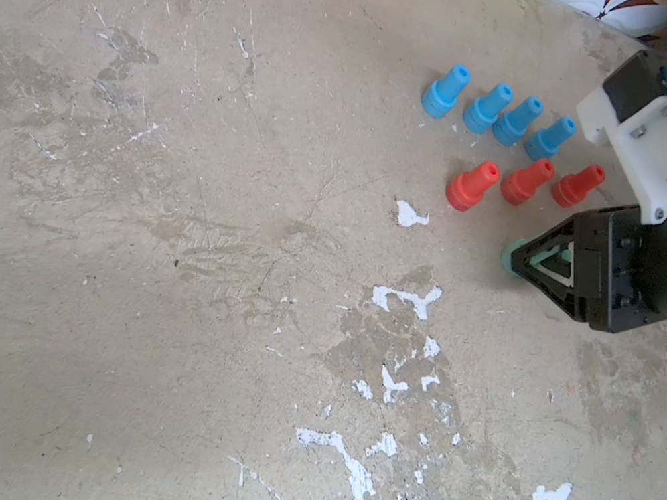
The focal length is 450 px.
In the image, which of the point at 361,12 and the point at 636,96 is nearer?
the point at 636,96

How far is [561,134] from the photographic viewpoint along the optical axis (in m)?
0.438

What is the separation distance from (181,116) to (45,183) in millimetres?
94

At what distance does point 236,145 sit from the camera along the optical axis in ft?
1.016

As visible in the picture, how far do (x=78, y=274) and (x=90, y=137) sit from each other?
0.269ft

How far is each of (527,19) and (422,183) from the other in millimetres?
301

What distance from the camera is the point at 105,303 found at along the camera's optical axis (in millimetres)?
231

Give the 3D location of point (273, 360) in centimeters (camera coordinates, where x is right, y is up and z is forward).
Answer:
(-3.7, -6.2, 26.1)

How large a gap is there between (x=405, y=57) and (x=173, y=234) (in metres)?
0.275

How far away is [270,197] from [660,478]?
0.378 meters

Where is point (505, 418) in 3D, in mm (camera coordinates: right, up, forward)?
(123, -114, 324)

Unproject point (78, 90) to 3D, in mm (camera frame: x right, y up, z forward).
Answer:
(-155, 89, 273)

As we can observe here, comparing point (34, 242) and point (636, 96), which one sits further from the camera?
point (636, 96)

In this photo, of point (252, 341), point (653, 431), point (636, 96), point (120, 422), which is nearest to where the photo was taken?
point (120, 422)

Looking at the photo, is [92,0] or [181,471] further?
[92,0]

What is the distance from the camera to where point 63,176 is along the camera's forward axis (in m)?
0.247

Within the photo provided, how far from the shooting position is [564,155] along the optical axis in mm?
488

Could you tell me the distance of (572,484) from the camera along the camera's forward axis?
328mm

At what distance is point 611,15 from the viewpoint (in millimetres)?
691

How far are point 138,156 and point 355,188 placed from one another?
15.2 centimetres

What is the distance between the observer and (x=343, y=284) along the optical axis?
0.999ft

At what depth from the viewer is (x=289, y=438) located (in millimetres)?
247

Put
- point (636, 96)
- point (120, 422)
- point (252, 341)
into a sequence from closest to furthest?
point (120, 422) → point (252, 341) → point (636, 96)
